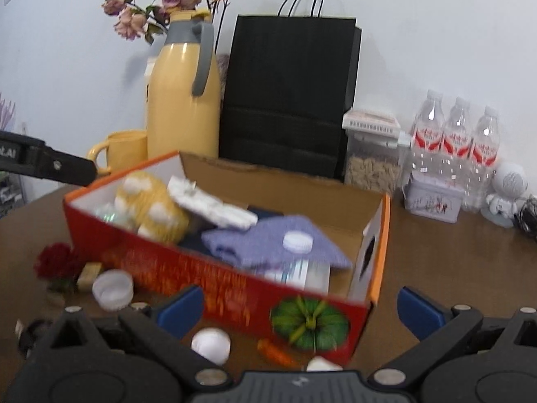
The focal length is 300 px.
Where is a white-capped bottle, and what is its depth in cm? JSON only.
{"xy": [429, 121], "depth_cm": 55.4}
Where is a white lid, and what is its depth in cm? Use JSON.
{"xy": [211, 342], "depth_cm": 21.2}
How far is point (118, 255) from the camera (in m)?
0.249
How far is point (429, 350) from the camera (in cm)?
6.5
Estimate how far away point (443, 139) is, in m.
0.543
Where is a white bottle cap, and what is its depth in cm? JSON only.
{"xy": [295, 241], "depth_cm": 30.2}
